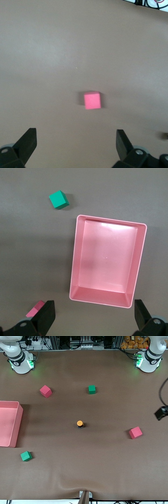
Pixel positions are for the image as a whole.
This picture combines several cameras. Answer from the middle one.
**Work out how far the pink bin at column 74, row 262 is from the camera's viewpoint. Measure in m. Roughly is fine.**
0.51 m

**how much left or right till im lined up with the pink bin at column 74, row 262
Measure in m. Roughly is fine.**
0.10 m left

